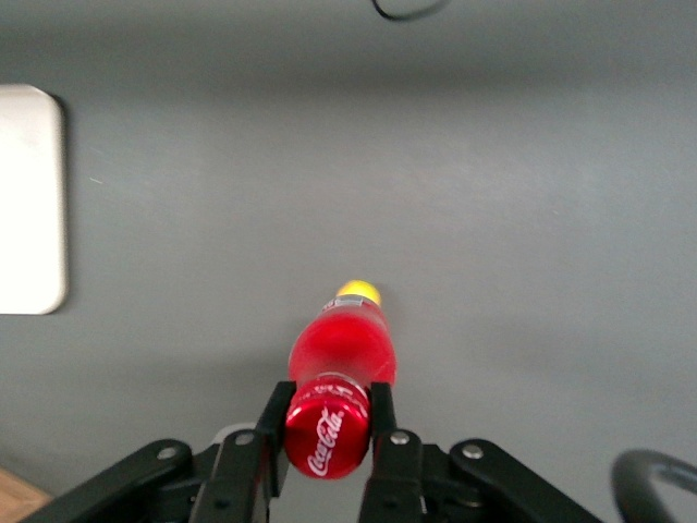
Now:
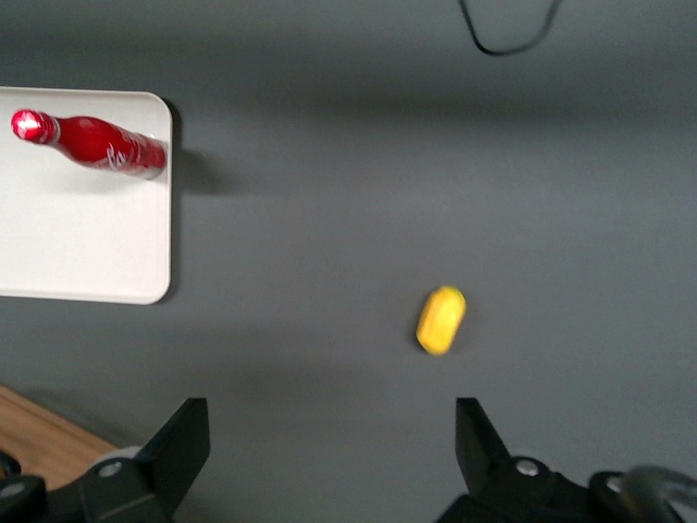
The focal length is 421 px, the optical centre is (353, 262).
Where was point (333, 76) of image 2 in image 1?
[227, 58]
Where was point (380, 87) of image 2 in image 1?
[277, 66]
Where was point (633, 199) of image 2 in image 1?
[568, 171]
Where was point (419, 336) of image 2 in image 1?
hidden
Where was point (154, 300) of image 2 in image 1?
[48, 309]
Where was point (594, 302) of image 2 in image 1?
[532, 291]
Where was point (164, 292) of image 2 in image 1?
[59, 301]
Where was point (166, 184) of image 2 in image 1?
[54, 184]
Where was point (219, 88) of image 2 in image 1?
[110, 80]
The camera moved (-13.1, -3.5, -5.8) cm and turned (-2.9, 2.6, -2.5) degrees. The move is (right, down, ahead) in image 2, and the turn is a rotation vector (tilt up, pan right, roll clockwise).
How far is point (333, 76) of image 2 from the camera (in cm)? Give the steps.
Same point in image 1: (227, 58)
Lens distortion: small
With the camera's turn undone = (227, 58) rotated by (2.9, -2.6, 2.5) degrees = (212, 22)
Shift in x = 212 - 333 = -121 px
Pixels from centre = 212 - 353 = -141 px
Depth = (focal length · move right - pixels from centre · move ahead) / shift = (421 · (-13.1) - (-141) · (-5.8)) / (-121) = (-5515.1 - 817.8) / (-121) = -6332.9 / (-121) = 52.3 cm
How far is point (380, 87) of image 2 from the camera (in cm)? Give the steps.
Same point in image 1: (277, 66)
Lens distortion: small
With the camera's turn undone = (277, 66) rotated by (2.9, -2.6, 2.5) degrees = (264, 34)
Shift in x = 264 - 380 = -116 px
Pixels from centre = 264 - 353 = -89 px
Depth = (focal length · move right - pixels from centre · move ahead) / shift = (421 · (-13.1) - (-89) · (-5.8)) / (-116) = (-5515.1 - 516.2) / (-116) = -6031.3 / (-116) = 52.0 cm
